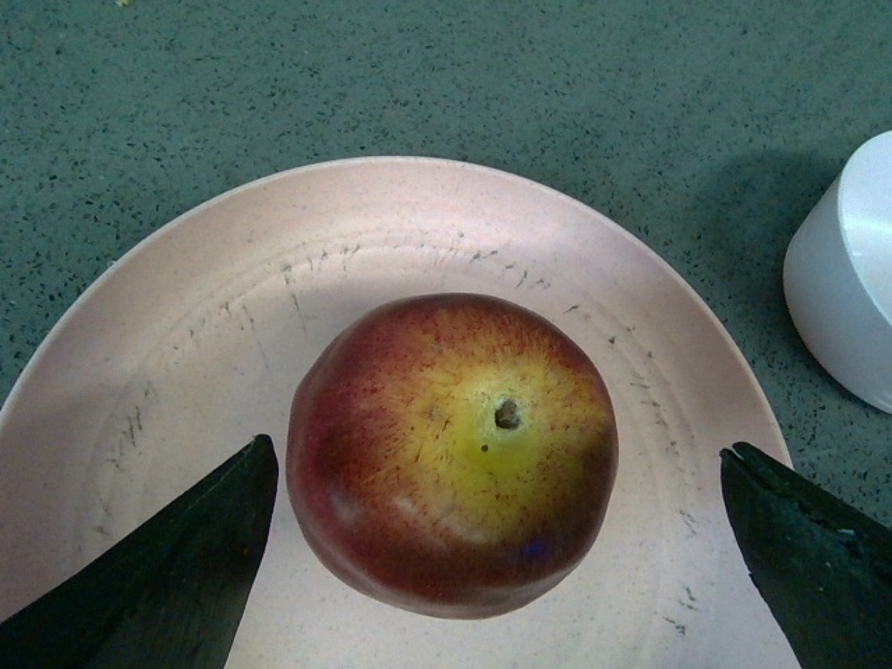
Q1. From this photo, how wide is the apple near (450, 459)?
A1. about 0.071 m

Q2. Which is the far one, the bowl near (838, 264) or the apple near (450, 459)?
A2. the bowl

